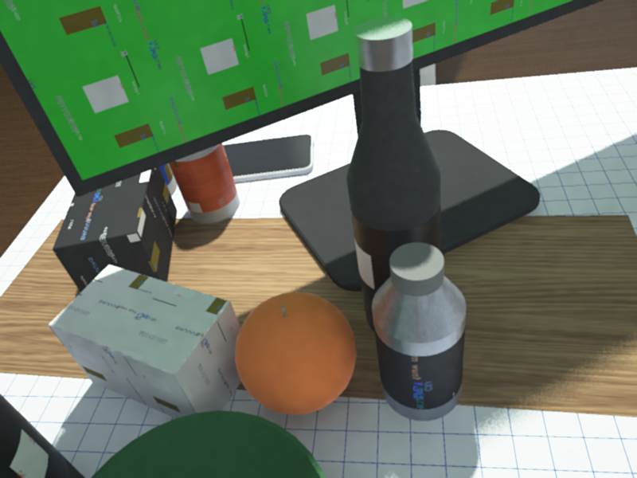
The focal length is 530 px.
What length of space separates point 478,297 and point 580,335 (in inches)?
3.08

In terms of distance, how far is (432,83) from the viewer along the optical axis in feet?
5.569

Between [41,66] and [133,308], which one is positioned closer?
[41,66]

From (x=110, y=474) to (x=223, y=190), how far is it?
28.9 cm

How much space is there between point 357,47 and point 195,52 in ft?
0.431

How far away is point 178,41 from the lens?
0.346 m

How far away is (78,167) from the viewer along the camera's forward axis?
1.194 feet

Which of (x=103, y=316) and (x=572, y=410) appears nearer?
(x=572, y=410)

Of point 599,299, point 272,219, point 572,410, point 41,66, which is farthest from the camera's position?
point 272,219

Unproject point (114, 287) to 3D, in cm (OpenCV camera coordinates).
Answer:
(-15.3, 3.6, 39.3)

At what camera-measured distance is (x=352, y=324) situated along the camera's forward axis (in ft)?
1.401

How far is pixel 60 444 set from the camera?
0.386 meters

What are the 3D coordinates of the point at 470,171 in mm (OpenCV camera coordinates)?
(155, -69, 537)

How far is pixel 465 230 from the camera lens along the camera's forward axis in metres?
0.474

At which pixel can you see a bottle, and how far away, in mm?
(420,334), 299 mm

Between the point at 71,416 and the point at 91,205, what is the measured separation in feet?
0.605

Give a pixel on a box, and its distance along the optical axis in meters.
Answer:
(153, 342), 0.348 meters

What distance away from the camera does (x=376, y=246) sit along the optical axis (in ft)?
1.134

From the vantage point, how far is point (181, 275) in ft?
1.645

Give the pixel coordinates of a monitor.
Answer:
(244,79)
